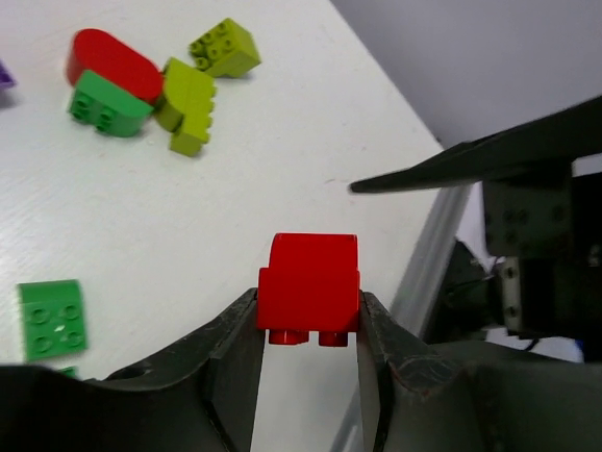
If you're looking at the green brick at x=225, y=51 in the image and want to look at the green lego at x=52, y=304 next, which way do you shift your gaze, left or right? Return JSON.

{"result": "left"}

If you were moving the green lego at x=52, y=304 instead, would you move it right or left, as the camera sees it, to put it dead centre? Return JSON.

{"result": "right"}

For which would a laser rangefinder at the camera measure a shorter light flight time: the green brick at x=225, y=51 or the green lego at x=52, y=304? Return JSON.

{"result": "the green lego"}

